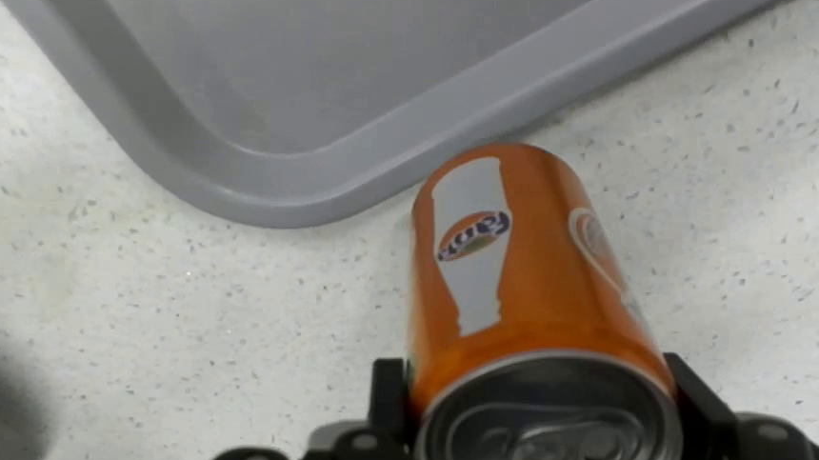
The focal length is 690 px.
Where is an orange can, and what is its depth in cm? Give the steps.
Position in the image: (542, 389)
Endpoints: (411, 399), (630, 296)
Apparent span = √((630 - 411)² + (399 - 296)²) = 242 px
Actual span ≈ 5.3 cm
Distance from the camera = focal length · actual span / apparent span = 690 · 5.3 / 242 = 15.1 cm
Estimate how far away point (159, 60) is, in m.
0.221
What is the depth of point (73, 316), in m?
0.282
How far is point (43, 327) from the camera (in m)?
0.284
